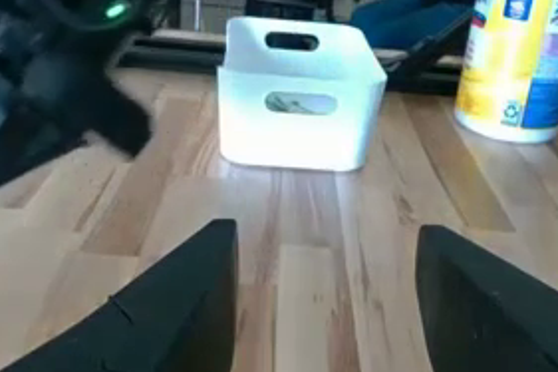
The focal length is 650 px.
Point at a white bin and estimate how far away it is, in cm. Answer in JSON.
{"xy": [298, 96], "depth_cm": 51.6}
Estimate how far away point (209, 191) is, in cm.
49.9
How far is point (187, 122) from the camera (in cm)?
62.6
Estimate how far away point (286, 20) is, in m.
0.690
